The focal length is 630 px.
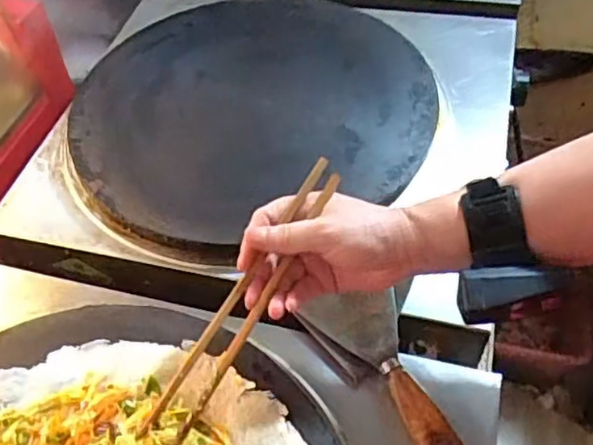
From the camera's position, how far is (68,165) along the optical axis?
64.0 centimetres

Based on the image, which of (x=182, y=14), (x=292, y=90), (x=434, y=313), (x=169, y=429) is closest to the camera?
(x=169, y=429)

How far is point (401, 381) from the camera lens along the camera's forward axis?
482 mm

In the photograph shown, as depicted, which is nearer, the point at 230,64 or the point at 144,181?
the point at 144,181

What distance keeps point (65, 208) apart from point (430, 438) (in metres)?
0.402

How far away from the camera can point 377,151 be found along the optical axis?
624mm

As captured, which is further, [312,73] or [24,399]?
[312,73]

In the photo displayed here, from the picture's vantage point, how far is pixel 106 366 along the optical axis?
491 mm

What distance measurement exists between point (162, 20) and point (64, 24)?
215mm

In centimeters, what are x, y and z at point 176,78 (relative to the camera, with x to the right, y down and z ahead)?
(-13.5, -16.1, 69.7)

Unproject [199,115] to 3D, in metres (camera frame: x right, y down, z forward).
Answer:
(-0.104, -0.114, 0.666)

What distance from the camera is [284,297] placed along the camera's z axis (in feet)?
1.453

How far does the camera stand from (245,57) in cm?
72.4

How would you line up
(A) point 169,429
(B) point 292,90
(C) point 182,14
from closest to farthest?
(A) point 169,429 < (B) point 292,90 < (C) point 182,14

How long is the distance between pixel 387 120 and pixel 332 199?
0.219m

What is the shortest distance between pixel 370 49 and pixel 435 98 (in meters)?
0.106

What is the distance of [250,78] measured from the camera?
2.286ft

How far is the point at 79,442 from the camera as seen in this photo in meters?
0.432

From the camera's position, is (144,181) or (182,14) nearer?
(144,181)

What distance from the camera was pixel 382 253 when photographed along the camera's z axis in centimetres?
44.0

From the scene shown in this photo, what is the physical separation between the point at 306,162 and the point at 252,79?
0.455 feet

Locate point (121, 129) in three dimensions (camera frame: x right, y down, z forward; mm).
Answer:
(-182, -97, 643)

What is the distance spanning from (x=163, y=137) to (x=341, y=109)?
0.617 ft
